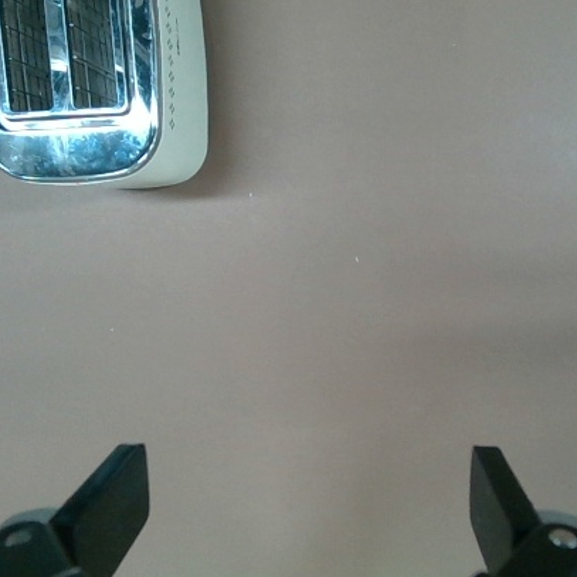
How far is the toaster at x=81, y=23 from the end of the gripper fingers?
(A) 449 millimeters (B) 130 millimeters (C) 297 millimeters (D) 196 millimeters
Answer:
(A)
